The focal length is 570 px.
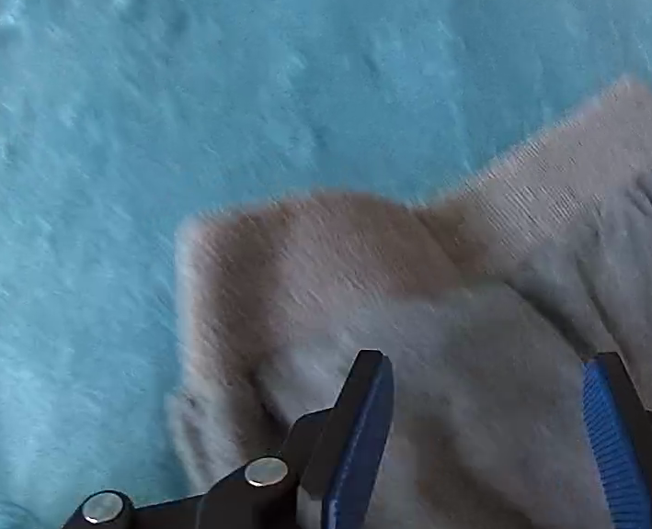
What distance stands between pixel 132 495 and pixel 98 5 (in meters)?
0.19

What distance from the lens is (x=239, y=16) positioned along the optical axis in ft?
0.74

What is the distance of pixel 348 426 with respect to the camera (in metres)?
0.09

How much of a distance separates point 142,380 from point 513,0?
24.8 centimetres

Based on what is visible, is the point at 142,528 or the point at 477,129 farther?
the point at 477,129

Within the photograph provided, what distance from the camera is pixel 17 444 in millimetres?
190

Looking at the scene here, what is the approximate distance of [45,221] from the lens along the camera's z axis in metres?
0.20

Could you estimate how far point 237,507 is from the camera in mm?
75

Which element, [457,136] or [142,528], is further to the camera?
[457,136]

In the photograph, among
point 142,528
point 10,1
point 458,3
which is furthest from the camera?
point 458,3

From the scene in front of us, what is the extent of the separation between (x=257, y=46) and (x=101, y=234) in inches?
3.90

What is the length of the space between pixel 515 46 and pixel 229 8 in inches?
5.52

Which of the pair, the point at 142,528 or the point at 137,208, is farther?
the point at 137,208

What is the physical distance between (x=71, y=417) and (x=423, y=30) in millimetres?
223

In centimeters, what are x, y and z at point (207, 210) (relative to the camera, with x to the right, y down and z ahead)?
(-4.6, -2.0, 21.6)

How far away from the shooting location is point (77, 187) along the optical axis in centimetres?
20.5

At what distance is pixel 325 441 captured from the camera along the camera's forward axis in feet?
0.29

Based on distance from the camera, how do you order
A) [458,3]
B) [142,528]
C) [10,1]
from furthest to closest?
1. [458,3]
2. [10,1]
3. [142,528]

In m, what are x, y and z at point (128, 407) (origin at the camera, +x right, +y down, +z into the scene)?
(-0.077, 0.053, 0.202)

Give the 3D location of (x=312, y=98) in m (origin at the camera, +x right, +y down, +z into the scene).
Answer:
(-0.007, -0.068, 0.231)

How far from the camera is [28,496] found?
0.19 metres

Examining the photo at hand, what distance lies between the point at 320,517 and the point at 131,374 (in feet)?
0.49

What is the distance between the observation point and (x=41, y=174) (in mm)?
201
